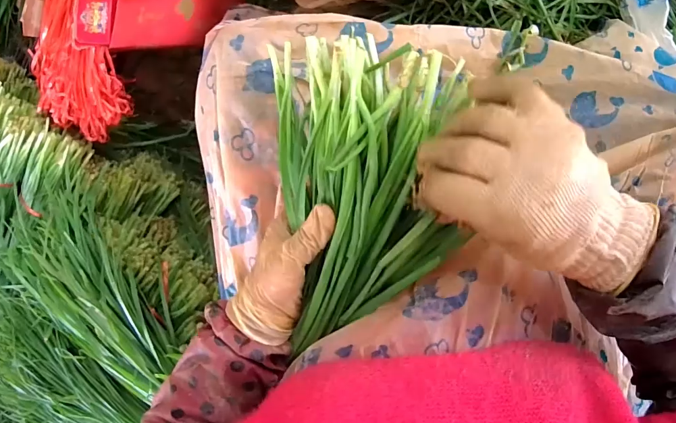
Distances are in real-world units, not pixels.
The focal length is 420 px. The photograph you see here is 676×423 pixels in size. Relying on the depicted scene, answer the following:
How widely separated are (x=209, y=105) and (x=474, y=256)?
269 millimetres

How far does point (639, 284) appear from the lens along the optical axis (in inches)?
7.81

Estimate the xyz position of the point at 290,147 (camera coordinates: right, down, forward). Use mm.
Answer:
(-36, -49, 313)

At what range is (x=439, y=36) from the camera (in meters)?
0.38

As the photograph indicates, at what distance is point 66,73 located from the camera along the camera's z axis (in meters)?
0.42

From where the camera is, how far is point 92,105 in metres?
0.45

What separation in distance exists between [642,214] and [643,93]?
216 millimetres

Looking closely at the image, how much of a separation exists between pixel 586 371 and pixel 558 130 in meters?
0.16

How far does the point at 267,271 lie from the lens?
0.31 metres

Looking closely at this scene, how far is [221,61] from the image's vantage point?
340mm

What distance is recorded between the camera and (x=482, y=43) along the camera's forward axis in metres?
0.39

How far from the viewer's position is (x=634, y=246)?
0.20m

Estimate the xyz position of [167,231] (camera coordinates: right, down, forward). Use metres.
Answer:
(-0.261, 0.031, 0.598)

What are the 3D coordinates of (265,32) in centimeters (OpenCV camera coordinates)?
(-6.6, -16.4, 35.0)

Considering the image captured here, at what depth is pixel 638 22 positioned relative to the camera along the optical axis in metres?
0.45
